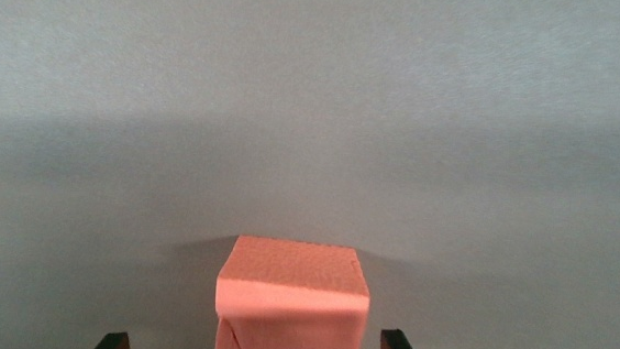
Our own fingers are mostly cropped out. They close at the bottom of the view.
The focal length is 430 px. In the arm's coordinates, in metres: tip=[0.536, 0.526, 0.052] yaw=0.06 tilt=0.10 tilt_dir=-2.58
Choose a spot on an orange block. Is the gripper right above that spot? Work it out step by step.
Orange block: at (292, 298)
Where the gripper would land: (256, 337)
Error right in the picture ≈ 0.015 m
Error up in the picture ≈ 0.020 m
Picture right, in the arm's axes = (cos(yaw), sin(yaw)) = (cos(0.06), sin(0.06)) = (0.998, 0.060)
Picture up, in the arm's axes = (-sin(yaw), cos(yaw)) = (-0.060, 0.998)
Move = error right × picture right + error up × picture up = 0.015 × (0.998, 0.060) + 0.020 × (-0.060, 0.998) = (0.014, 0.021) m
Goal = tip + move = (0.536, 0.526) + (0.014, 0.021) = (0.550, 0.547) m
Length of the move = √(0.014² + 0.021²) = 0.025 m
Lined up (within 0.02 m)? 0.025 ≥ 0.02, so no
